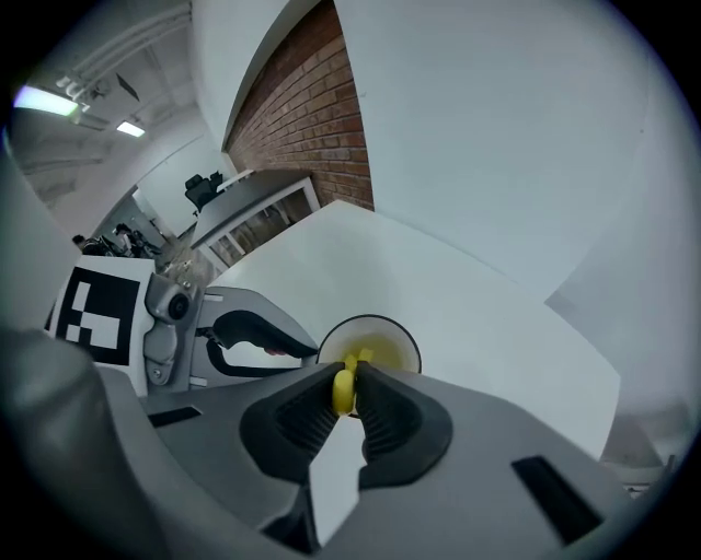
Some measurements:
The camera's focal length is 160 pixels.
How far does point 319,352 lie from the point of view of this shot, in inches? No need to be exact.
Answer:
5
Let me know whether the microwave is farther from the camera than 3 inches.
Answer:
No microwave visible
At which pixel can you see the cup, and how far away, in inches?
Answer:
386,336, 5 inches
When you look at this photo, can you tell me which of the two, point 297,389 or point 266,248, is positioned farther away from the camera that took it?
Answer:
point 266,248
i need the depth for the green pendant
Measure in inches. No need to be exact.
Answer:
Not in the image
